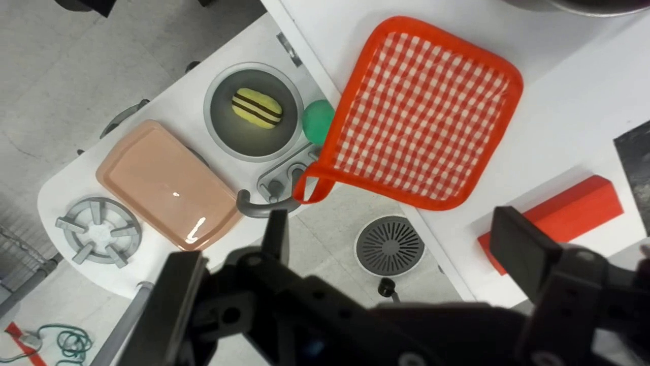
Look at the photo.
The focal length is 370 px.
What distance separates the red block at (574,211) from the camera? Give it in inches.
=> Somewhere near 9.8 in.
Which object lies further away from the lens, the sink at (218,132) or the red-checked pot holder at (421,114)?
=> Looks like the sink.
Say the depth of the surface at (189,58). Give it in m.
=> Roughly 0.987 m.
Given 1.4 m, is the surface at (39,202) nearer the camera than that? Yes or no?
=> yes
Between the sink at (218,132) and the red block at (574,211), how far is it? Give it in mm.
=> approx 512 mm
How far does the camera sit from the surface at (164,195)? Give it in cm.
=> It's 62.8 cm away.
